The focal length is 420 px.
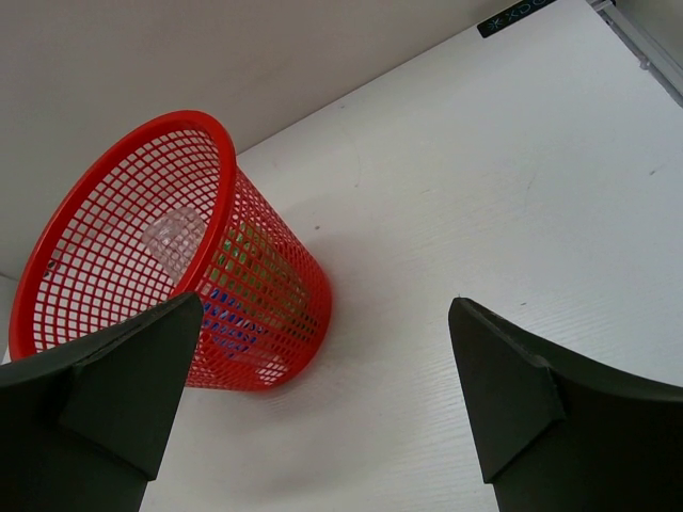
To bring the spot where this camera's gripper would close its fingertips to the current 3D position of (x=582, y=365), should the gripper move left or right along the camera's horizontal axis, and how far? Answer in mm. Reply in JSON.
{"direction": "right", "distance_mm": 56}

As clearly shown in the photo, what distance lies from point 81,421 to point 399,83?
58.7 cm

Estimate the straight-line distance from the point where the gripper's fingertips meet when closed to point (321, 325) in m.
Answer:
0.305

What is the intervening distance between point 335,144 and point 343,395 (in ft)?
1.137

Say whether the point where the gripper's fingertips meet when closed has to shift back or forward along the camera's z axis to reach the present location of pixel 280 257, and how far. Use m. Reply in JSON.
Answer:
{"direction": "forward", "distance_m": 0.227}

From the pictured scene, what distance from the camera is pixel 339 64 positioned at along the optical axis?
1.925 ft

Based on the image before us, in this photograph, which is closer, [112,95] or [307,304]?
[307,304]

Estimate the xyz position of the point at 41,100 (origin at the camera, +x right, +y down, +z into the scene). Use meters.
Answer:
(-0.420, -0.226, 0.577)

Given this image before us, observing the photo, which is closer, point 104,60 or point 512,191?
point 512,191

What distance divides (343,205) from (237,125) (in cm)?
24.8

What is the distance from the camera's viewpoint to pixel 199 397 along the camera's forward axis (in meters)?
0.513

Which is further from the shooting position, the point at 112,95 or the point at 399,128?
the point at 112,95

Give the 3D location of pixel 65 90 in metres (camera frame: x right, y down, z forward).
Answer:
(-0.380, -0.237, 0.568)

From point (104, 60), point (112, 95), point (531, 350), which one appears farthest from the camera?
point (112, 95)

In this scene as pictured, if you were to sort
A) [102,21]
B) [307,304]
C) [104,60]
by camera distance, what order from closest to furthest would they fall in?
1. [307,304]
2. [102,21]
3. [104,60]

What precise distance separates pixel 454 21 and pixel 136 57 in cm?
42.4

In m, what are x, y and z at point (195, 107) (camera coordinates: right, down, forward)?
(-0.217, -0.230, 0.616)

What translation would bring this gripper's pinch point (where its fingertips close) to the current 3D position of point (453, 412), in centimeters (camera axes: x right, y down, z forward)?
(10.3, 11.3, 21.1)

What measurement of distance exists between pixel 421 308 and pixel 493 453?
0.311 meters

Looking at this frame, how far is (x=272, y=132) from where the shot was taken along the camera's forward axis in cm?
67.3

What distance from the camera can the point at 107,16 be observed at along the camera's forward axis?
49.7cm

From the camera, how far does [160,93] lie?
0.590 meters

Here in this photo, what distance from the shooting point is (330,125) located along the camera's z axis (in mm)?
617

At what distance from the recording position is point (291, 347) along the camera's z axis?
412mm

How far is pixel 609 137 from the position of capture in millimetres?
399

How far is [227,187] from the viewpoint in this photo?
11.52 inches

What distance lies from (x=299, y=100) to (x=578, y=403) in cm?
62.8
